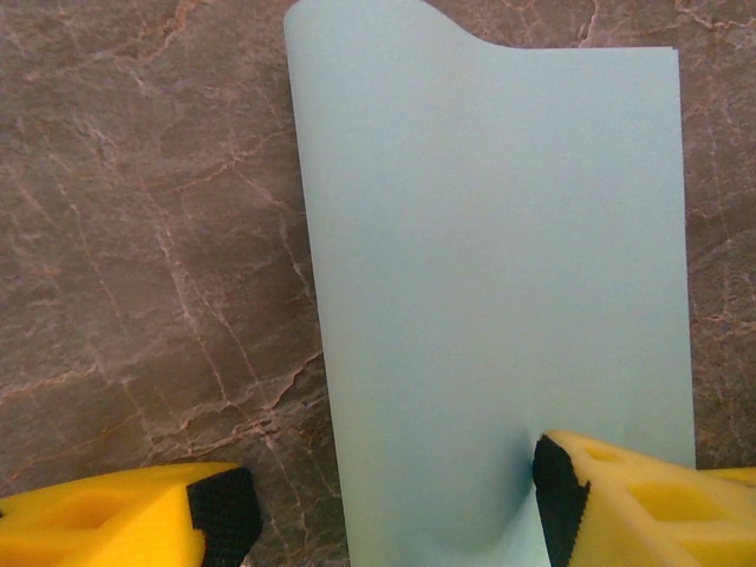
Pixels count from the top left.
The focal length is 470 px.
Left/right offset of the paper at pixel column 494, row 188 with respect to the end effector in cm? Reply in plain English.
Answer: The left/right gap between the gripper fingers and the paper at pixel column 494, row 188 measures 2.3 cm to the right.
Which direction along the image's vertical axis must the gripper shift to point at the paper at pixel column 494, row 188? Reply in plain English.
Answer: In this camera frame, the fingers aim at the paper at pixel column 494, row 188 once they move up.
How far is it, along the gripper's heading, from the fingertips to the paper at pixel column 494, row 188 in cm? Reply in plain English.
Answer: The paper at pixel column 494, row 188 lies ahead of the gripper tips, along the gripper axis, by 2.4 cm.
